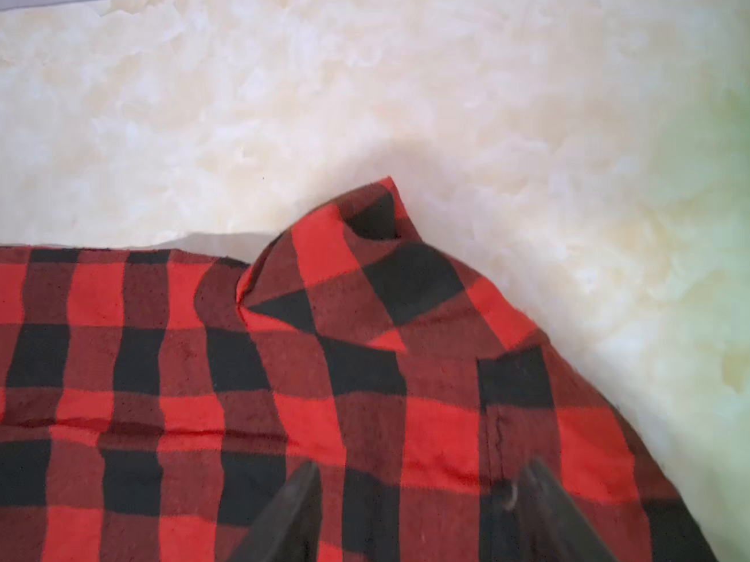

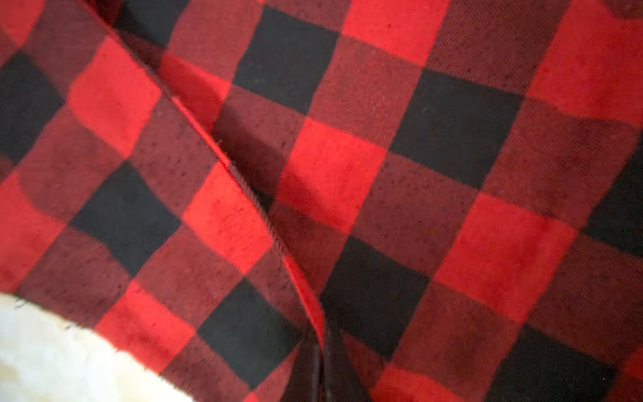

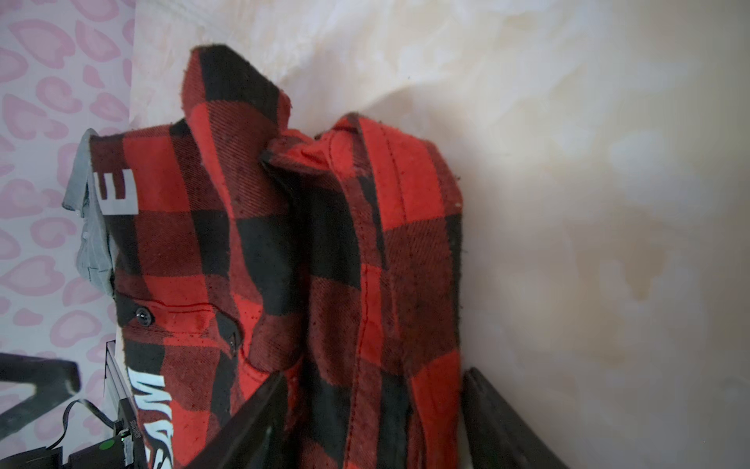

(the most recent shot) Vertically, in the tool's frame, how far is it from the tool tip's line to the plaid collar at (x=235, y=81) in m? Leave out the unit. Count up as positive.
+0.09
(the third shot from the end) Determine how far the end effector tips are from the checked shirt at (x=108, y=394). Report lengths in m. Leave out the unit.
0.25
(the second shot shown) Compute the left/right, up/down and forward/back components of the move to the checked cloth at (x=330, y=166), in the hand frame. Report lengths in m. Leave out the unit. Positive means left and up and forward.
-0.01, +0.06, +0.03
